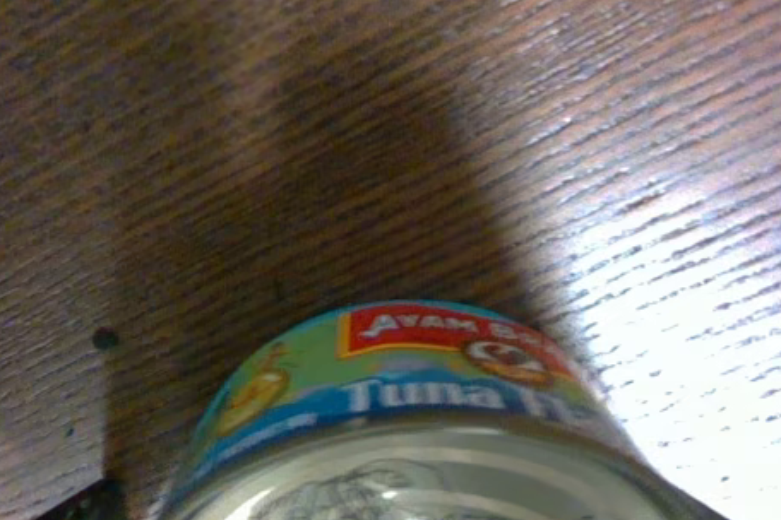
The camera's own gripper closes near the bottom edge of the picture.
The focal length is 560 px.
Q1. I'd like to know the vertical offset, gripper frame, from my fingers' line to the tuna can. Report lengths in cm.
A1. up: 3.1

Q2. Exercise: find the lateral displacement from the fingertips to the tuna can. Report lengths in cm.
A2. right: 0.4

